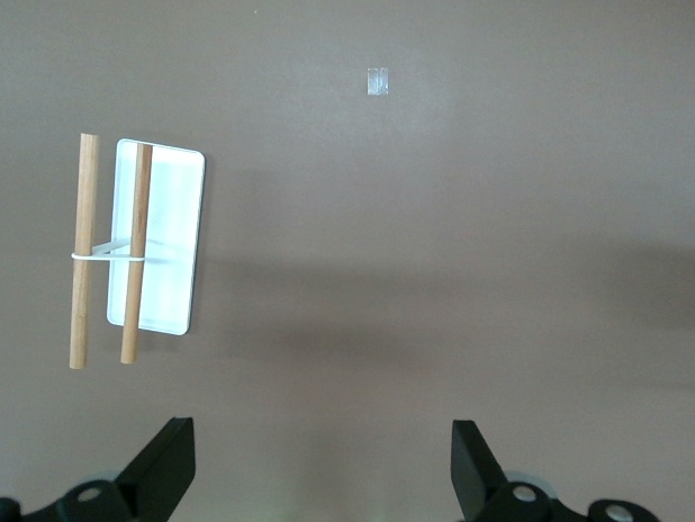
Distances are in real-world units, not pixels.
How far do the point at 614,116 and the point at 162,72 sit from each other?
0.547m

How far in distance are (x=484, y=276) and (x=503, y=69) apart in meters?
0.252

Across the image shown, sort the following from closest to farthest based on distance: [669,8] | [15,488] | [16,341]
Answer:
[669,8] < [16,341] < [15,488]

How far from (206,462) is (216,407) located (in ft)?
0.296

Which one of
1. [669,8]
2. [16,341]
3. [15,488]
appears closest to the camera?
[669,8]

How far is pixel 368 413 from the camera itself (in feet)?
1.980

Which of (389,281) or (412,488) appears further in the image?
(412,488)

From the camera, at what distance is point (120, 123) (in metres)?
0.532

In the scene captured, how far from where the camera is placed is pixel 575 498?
62.6 centimetres

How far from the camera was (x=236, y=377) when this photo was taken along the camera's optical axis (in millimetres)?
596

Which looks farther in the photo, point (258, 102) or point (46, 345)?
point (46, 345)

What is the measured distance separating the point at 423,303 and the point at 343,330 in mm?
111

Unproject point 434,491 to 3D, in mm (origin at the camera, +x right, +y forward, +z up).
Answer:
(127, 627, -335)

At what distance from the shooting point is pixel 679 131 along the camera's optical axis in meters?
0.524

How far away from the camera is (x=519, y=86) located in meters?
0.517

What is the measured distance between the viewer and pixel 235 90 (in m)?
0.523

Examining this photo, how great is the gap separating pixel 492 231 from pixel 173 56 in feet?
1.447

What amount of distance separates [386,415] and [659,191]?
0.458m

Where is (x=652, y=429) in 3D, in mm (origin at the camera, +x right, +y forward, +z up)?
(431, 602, -237)

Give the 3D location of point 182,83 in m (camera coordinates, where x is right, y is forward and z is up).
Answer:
(-0.197, 0.522, 0.212)

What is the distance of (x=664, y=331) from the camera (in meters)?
0.574

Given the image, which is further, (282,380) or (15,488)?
(15,488)

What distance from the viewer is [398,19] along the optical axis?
0.505 meters
